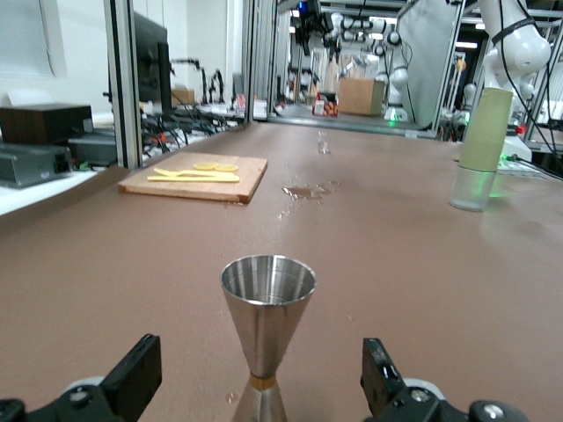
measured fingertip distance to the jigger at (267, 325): 1.3 centimeters.
